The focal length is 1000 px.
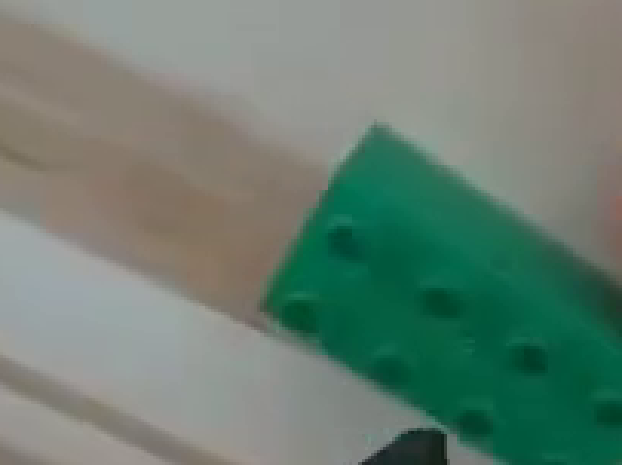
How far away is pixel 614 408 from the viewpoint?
0.151 meters

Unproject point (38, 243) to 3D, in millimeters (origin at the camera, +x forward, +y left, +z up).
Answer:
(203, 50, -3)

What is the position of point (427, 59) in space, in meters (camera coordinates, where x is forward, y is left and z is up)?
(0.156, -0.019, 0.027)

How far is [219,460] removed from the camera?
0.214 m

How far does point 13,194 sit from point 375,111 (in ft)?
0.244

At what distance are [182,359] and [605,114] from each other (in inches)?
3.89

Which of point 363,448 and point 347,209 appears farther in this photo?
point 363,448

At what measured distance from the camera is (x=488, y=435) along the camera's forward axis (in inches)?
6.25

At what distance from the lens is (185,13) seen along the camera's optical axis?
169 millimetres

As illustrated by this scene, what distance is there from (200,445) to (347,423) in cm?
3.5

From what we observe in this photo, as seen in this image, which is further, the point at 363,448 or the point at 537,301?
the point at 363,448

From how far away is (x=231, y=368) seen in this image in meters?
0.201

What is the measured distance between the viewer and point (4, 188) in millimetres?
200

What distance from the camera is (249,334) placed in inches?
7.68

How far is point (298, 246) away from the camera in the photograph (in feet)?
0.512

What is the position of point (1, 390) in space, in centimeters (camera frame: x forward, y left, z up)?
(22.7, 6.4, -3.4)

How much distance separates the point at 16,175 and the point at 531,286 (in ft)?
0.327

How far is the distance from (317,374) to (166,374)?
32mm

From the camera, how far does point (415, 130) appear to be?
162 millimetres

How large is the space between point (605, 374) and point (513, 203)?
0.106ft
